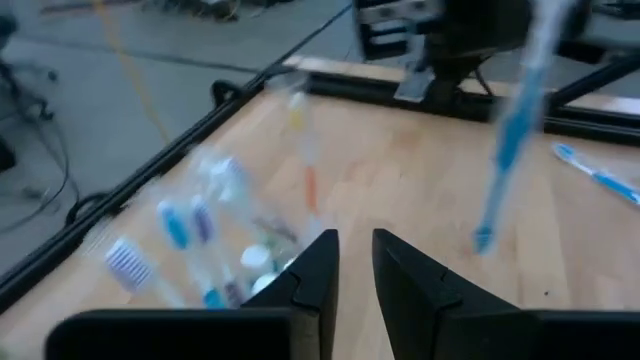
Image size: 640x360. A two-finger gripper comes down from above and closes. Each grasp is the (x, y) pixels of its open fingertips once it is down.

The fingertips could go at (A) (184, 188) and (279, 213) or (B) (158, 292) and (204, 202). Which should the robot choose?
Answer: A

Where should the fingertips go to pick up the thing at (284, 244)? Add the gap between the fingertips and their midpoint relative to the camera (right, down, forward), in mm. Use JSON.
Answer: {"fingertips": [[166, 261], [259, 179]], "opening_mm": 83, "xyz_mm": [-69, 21, 213]}

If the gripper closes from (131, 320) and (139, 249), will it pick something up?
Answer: Yes

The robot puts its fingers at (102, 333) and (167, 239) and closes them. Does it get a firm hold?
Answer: No

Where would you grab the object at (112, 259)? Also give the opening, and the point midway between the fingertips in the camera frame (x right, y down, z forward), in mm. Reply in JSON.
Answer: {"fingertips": [[119, 305], [156, 258]], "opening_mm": 33, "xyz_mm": [-112, 59, 196]}

